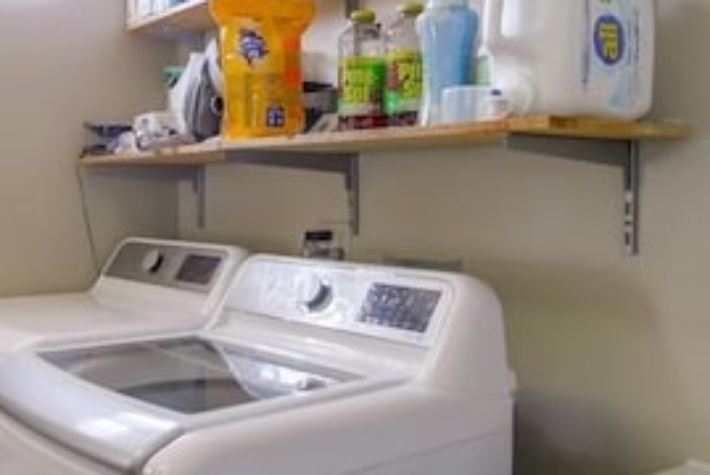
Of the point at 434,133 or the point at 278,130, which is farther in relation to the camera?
the point at 278,130

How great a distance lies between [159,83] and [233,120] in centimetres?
100

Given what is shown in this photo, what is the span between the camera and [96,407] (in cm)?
116

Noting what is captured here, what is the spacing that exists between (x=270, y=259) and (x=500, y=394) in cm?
61

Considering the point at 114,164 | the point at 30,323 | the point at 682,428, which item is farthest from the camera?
the point at 114,164

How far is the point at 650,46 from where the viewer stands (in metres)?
1.38

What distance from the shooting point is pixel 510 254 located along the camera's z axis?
173 centimetres

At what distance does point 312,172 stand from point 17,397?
1.08 metres

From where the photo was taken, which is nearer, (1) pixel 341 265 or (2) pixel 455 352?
(2) pixel 455 352

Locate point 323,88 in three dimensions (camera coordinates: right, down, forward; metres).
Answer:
(-0.08, -0.35, 1.89)

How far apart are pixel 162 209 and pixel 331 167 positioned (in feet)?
2.73

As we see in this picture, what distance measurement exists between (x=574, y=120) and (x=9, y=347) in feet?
3.82

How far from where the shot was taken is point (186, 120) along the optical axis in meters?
1.95

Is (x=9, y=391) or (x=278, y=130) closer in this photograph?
(x=9, y=391)

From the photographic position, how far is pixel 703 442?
1.46m

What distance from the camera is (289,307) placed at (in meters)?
1.67

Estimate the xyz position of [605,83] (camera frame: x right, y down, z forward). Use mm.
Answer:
(374, -237, 1290)

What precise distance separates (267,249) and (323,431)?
1198 millimetres

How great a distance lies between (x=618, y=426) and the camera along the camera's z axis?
1.57 m

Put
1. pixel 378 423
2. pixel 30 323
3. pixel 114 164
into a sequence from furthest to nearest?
pixel 114 164 → pixel 30 323 → pixel 378 423

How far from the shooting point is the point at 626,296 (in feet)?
5.09

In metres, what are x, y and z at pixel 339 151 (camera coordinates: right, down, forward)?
(-0.05, -0.20, 1.91)

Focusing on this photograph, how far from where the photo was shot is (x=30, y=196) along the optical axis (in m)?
2.31
